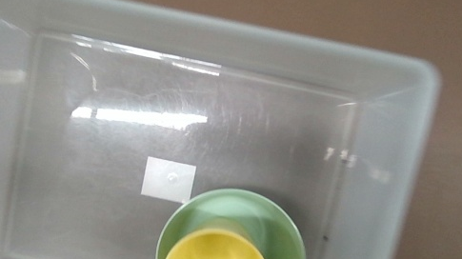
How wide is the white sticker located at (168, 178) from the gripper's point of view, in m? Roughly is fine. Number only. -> 0.05
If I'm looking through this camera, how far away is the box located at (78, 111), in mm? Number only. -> 339
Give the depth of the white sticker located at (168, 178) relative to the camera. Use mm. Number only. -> 342
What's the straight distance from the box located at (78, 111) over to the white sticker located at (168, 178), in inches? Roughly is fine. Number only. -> 4
